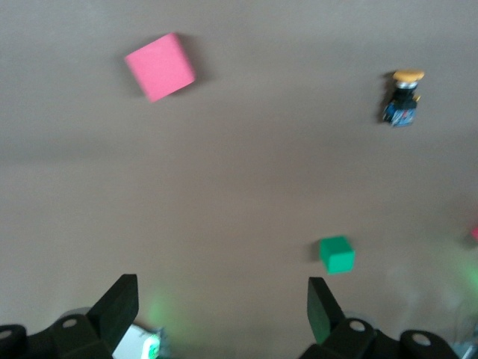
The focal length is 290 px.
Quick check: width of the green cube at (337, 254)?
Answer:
approximately 66 millimeters
